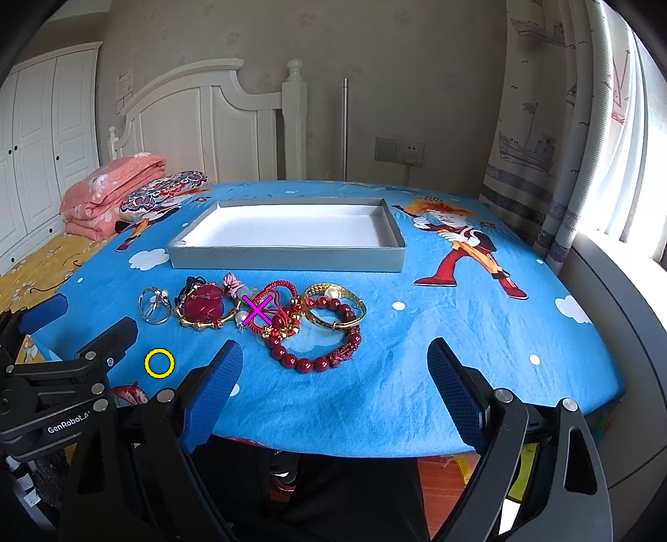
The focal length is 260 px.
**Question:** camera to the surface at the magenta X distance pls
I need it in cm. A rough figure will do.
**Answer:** 22 centimeters.

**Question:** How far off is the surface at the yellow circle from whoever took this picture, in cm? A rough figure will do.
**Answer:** 17 centimeters.

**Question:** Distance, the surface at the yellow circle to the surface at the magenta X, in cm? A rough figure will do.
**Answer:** 10 centimeters.

